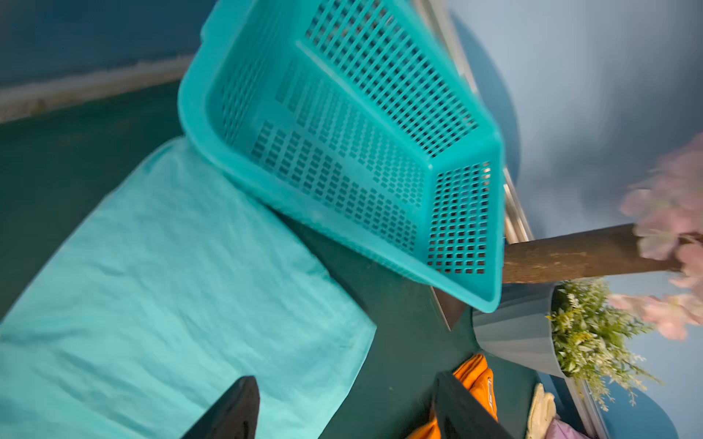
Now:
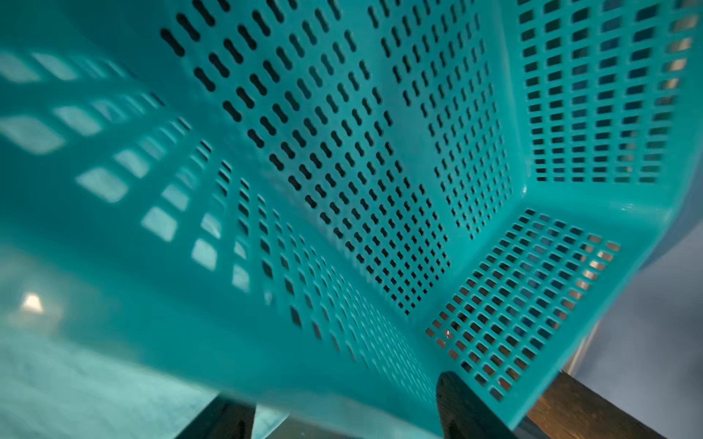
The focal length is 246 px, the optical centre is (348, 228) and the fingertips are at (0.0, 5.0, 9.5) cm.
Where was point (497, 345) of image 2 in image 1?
[466, 248]
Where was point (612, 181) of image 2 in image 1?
[462, 136]
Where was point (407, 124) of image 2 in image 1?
[348, 164]
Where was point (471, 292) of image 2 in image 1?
[436, 233]
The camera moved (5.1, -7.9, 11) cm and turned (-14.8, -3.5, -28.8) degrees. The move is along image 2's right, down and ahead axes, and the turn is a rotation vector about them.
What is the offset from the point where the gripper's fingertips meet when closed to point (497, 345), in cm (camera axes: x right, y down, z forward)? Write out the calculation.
Same point in image 1: (466, 248)
Lens distortion: small
Without the rotation = (466, 248) rotated by (14.8, 3.5, 28.8) degrees = (473, 246)
Parallax in y = 246 - 345 = -99 px
Pixels from centre = 246 - 228 = 18 px
Depth = (focal length * move down - pixels from centre * move ahead) / parallax = (246 * (-7.9) - 18 * 11) / (-99) = (-1943.4 - 198) / (-99) = -2141.4 / (-99) = 21.6 cm
Right of the camera: about 13.2 cm
Down from the camera: about 9.6 cm
Offset = (right, down, depth) - fingertips = (13.2, 9.6, 21.6) - (0.0, 5.0, 9.5) = (13.2, 4.6, 12.1) cm
Would the fingertips close on that exact spot? no
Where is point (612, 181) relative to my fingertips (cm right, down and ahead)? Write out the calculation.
Same point in image 1: (462, 136)
Lens distortion: small, but non-square pixels can throw off triangulation
Estimated depth: about 19.5 cm
Right of the camera: about 21.0 cm
Down from the camera: about -3.5 cm
Offset = (right, down, depth) - fingertips = (21.0, -3.5, 19.5) - (0.0, 5.0, 9.5) = (21.0, -8.5, 10.0) cm
Would the fingertips close on that exact spot? no
